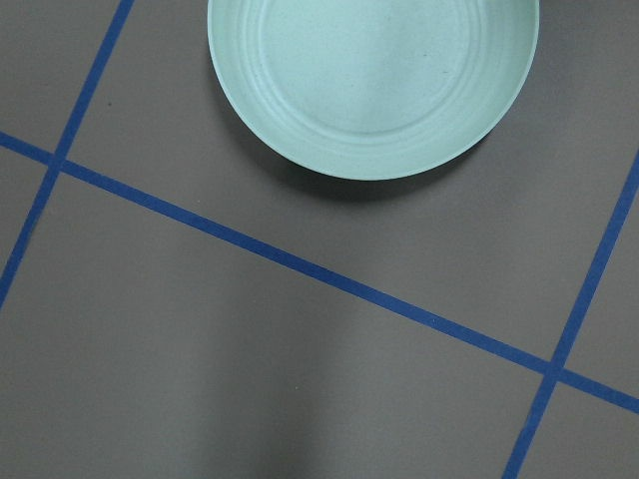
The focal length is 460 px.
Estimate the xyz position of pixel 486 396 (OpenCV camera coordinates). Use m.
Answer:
(0.122, 0.116, 0.335)

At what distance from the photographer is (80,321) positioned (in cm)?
35.3

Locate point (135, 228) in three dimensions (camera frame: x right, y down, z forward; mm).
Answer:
(-141, -7, 352)

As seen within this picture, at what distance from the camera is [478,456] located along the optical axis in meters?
0.335

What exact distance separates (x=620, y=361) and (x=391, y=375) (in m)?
0.164

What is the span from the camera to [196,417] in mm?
347

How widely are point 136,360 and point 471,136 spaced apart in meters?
0.295

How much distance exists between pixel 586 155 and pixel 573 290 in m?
0.099

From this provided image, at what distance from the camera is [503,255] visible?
33.6 cm

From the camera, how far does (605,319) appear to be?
332 millimetres

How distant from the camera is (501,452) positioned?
0.334m

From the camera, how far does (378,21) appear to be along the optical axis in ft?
1.115

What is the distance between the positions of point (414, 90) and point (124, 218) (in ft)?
0.781

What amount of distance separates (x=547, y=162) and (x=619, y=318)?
0.408ft

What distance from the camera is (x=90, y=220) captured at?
1.160 feet

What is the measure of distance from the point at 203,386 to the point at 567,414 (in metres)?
0.268

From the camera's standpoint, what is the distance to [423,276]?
0.339 meters

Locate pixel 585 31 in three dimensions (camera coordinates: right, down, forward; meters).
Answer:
(0.195, -0.152, 0.337)
